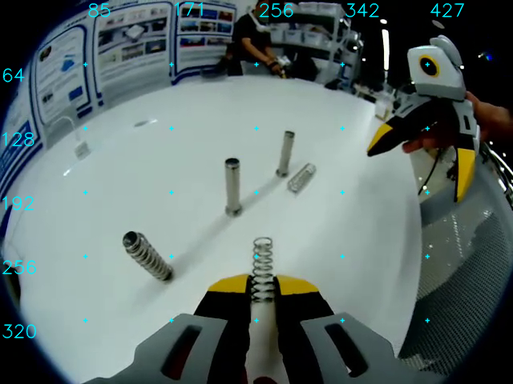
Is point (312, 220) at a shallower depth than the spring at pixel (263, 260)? No.
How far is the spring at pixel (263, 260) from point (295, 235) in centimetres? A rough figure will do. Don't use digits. Four centimetres.
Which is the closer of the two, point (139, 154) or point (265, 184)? Point (265, 184).
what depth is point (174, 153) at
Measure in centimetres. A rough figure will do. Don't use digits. Twenty-three centimetres.
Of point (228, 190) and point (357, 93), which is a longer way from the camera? Point (357, 93).
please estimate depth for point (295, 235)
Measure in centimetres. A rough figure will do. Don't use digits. Fifteen centimetres.
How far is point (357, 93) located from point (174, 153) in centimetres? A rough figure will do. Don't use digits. Five hundred thirty centimetres.
